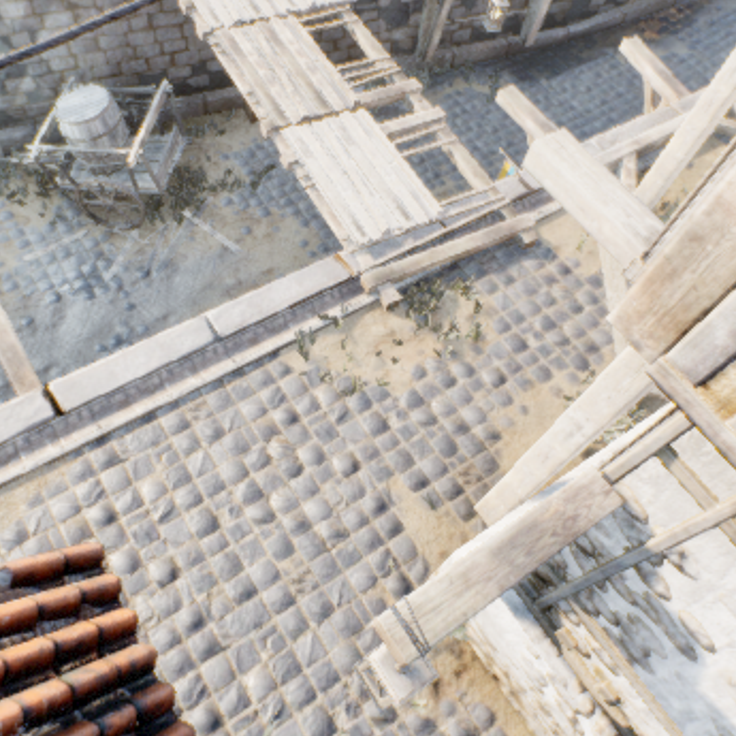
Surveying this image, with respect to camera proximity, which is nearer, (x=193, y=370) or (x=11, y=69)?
(x=193, y=370)

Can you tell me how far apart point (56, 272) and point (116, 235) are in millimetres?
1213

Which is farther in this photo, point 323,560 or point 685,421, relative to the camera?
point 323,560

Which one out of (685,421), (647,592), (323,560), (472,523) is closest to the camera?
(685,421)

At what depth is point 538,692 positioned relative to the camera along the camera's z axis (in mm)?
5447

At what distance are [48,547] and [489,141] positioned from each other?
1188cm

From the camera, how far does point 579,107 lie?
15438 millimetres

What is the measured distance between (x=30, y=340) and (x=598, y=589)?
30.4ft

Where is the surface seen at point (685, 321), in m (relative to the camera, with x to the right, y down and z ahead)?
(1.27, -0.19, 2.80)

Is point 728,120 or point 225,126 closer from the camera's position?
point 728,120

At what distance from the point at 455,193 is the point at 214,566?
9598 millimetres

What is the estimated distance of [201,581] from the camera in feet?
20.1

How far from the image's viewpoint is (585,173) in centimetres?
399

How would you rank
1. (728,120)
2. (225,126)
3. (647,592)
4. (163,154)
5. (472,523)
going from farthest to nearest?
(225,126) → (163,154) → (728,120) → (472,523) → (647,592)

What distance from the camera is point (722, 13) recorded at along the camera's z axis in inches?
666

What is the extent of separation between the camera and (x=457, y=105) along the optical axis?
48.8 feet

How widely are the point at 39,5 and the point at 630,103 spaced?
12.3 meters

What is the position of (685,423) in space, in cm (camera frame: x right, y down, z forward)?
(147, 26, 327)

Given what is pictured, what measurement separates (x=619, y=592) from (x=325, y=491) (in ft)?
10.1

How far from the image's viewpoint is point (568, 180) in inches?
156

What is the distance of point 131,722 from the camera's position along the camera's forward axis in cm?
279

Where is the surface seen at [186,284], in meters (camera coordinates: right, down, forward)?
(-3.12, -1.43, 11.51)

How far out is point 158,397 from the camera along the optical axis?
6.84 m
